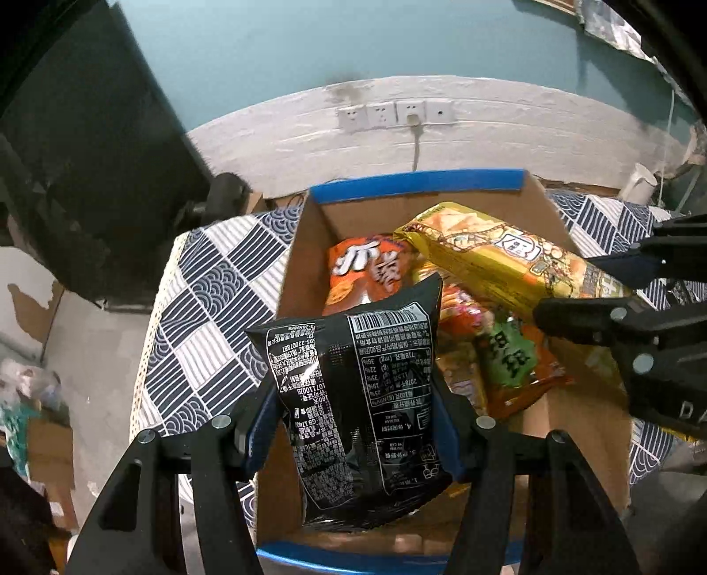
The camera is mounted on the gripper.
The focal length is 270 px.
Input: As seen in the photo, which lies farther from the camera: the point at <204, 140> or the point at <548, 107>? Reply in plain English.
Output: The point at <204, 140>, by depth.
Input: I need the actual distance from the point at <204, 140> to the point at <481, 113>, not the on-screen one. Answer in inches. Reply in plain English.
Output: Around 34.5 in.
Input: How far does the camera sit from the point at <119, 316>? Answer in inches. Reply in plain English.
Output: Around 35.6 in.
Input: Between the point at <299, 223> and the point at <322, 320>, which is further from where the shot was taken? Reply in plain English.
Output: Farther: the point at <299, 223>
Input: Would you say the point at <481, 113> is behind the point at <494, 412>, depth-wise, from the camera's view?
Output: Yes.
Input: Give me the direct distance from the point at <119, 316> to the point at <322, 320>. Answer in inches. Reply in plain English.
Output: Straight line: 52.2 in.
